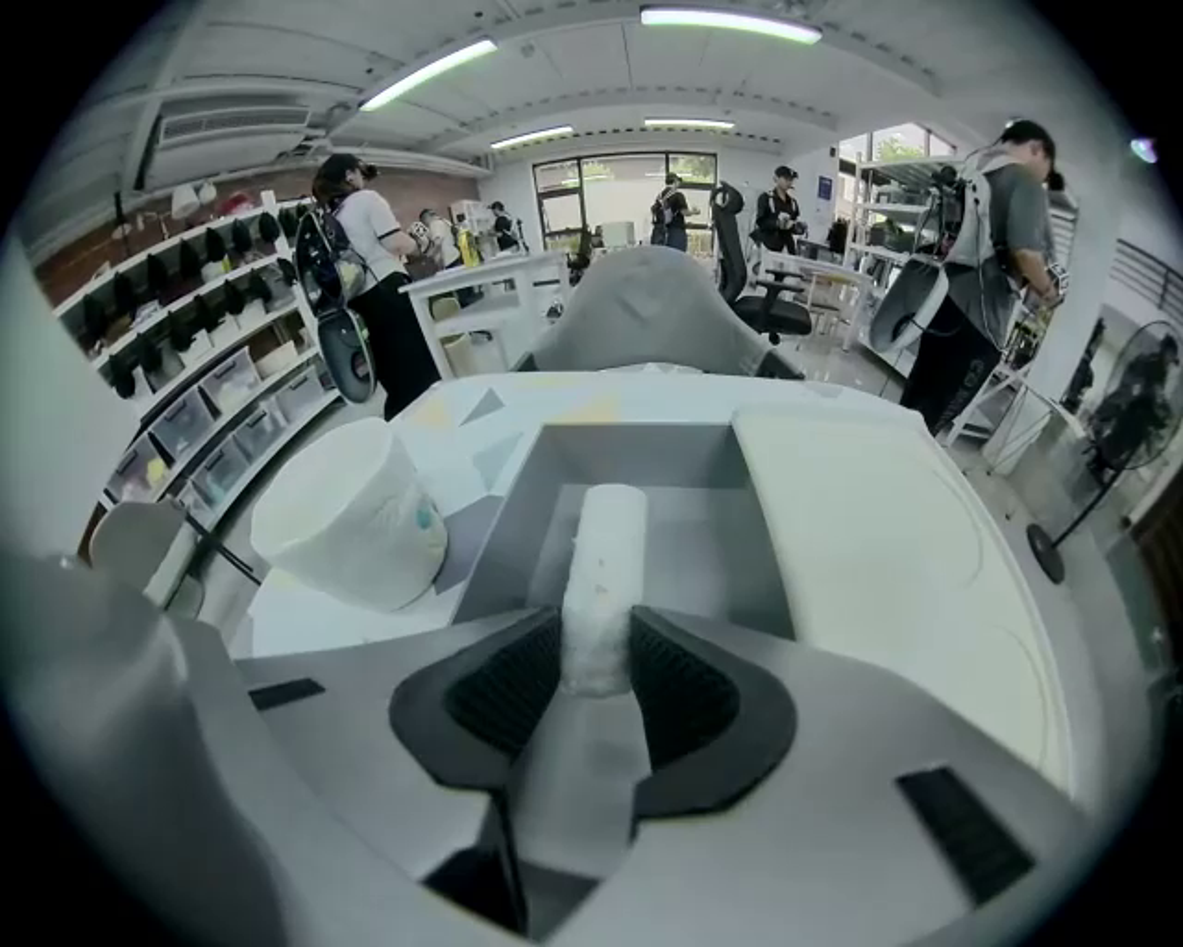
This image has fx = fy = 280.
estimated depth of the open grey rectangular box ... 15.4 cm.
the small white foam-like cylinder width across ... 3.1 cm.
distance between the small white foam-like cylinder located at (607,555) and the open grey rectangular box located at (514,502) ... 6.7 cm.
